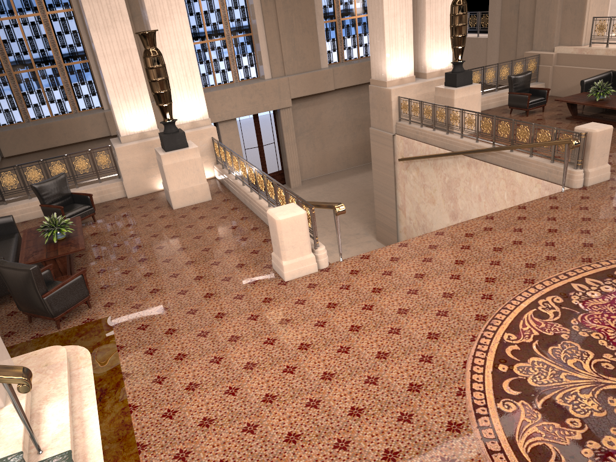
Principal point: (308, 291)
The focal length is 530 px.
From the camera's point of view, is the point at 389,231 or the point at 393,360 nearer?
the point at 393,360

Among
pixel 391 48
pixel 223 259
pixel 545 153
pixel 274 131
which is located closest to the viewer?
pixel 223 259

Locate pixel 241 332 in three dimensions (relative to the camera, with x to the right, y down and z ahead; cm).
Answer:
(-70, 43, 560)

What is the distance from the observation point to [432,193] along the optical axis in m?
11.3

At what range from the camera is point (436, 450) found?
389 centimetres

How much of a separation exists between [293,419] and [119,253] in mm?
4707

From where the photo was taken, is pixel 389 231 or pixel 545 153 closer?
pixel 545 153

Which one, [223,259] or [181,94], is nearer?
[223,259]

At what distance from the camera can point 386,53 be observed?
448 inches

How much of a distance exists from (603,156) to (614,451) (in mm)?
5586

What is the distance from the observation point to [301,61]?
17.4m

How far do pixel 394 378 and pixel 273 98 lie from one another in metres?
14.5

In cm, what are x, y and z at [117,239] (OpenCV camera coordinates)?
(-303, -84, 840)

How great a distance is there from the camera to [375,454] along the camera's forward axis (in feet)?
12.9

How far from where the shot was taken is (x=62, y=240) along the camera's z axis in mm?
7403

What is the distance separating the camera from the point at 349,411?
436 centimetres

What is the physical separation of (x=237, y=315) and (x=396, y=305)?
5.74ft

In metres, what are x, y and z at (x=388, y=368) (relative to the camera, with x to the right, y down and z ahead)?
(0.73, 0.69, 4.78)

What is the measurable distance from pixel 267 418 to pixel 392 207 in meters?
9.33

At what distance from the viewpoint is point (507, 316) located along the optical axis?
5.27m

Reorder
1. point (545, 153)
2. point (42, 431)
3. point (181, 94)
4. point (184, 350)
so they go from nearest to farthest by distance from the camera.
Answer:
point (42, 431), point (184, 350), point (545, 153), point (181, 94)

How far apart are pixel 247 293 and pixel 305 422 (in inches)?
93.5

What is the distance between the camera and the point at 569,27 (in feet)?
41.5
